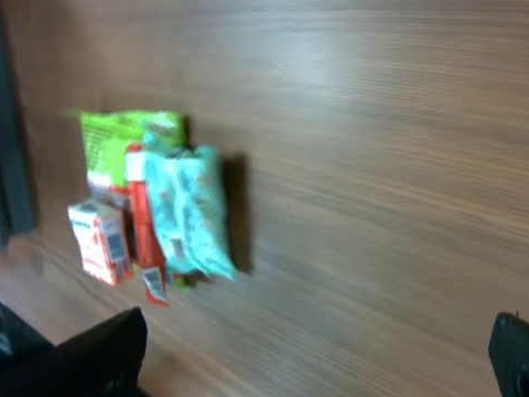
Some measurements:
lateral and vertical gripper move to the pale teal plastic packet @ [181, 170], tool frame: 10.6 centimeters left / 2.3 centimeters down
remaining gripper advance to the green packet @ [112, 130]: 25.7 centimeters
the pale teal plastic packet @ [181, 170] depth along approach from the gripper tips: 18.3 centimeters
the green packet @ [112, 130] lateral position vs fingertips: 19.5 centimeters left
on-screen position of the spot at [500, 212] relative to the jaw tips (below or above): above
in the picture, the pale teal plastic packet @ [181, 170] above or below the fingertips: above
